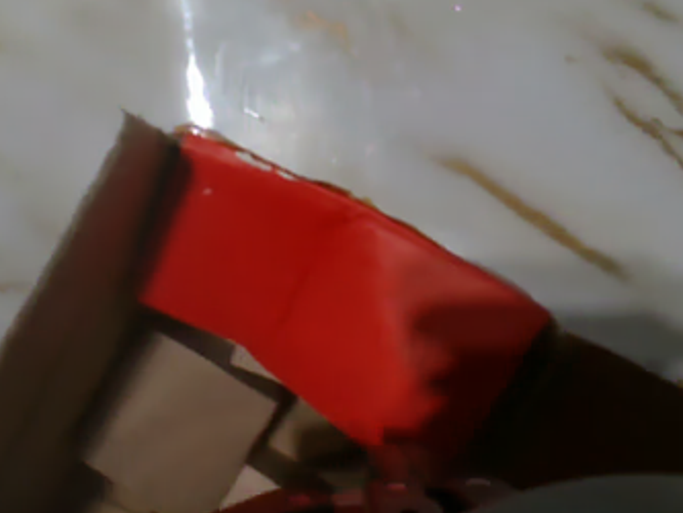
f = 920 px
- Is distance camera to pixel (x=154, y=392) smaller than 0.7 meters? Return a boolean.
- true
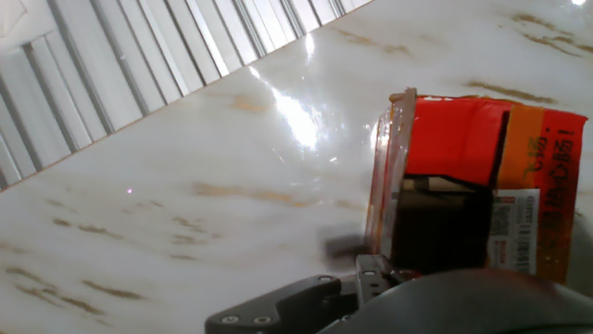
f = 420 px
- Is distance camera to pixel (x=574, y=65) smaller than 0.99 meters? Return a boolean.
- true
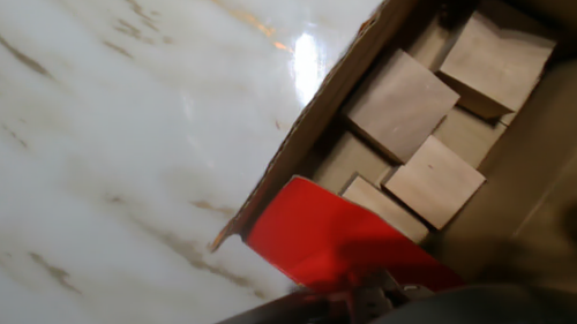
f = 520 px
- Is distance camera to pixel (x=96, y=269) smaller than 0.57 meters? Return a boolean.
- true
